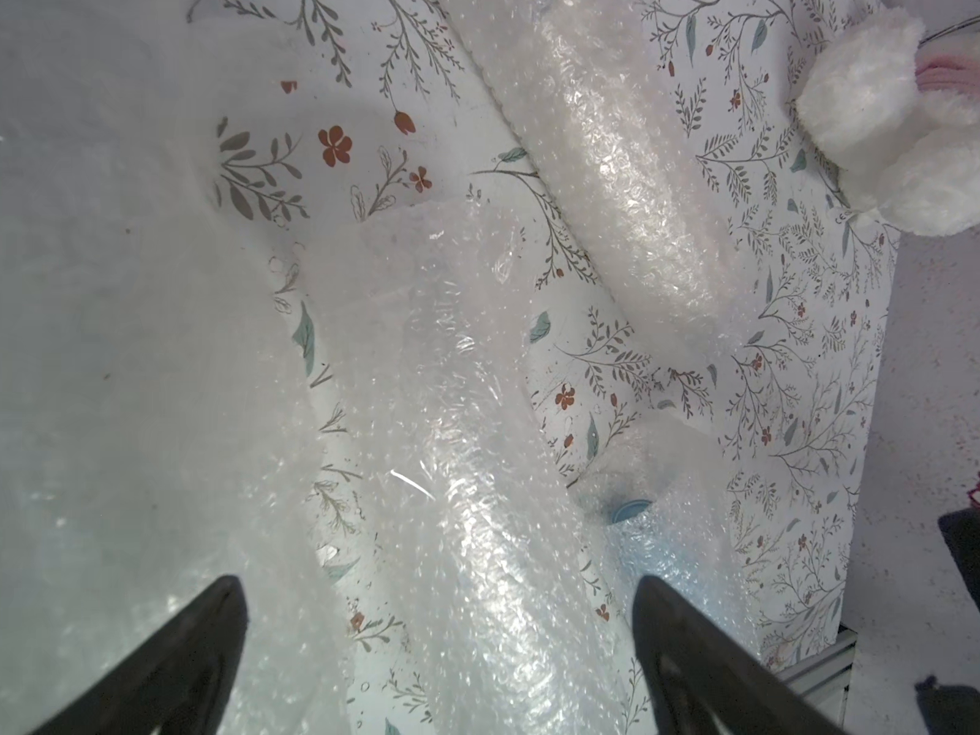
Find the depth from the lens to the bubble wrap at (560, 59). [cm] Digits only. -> 19.0
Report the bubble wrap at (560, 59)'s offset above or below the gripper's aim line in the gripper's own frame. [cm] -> up 12.0
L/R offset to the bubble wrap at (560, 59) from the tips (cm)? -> right 5.4
